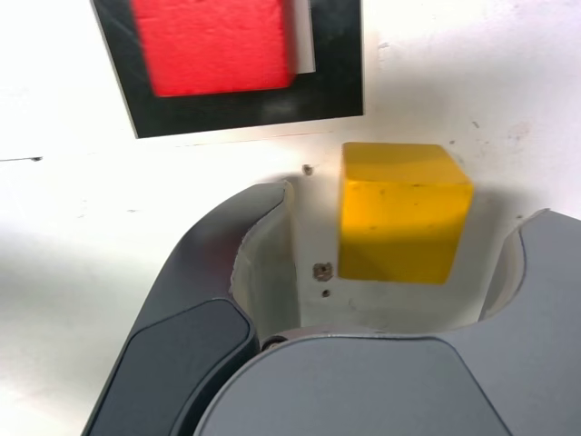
Before I pick it up, is the yellow cube wider than 9cm? True or false? Answer: False
Please report the distance between the lens and the yellow cube. Use a full sentence. Answer: The distance between the lens and the yellow cube is 11.5cm.
